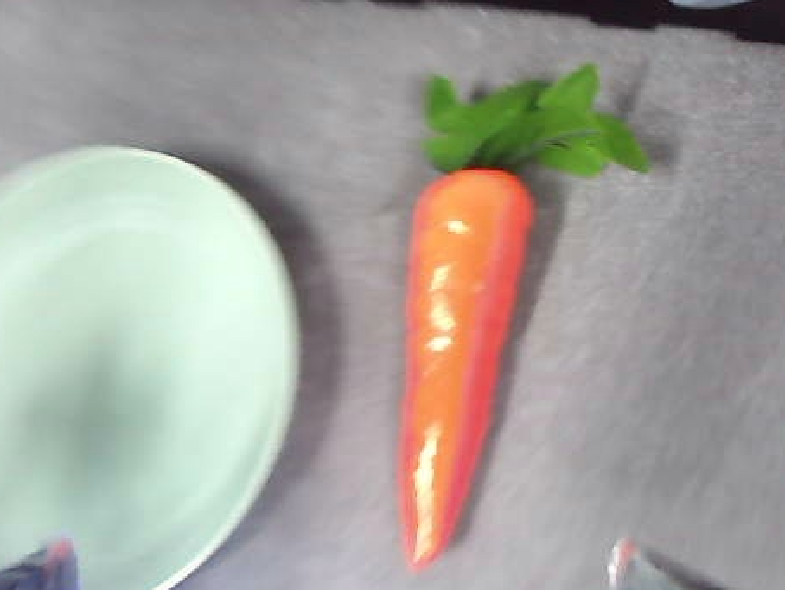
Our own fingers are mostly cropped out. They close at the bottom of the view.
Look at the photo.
Q1. Between the pale sage-green round plate at pixel (89, 360) and the carrot at pixel (472, 215), which sits closer to the tool tip?
A1. That would be the carrot.

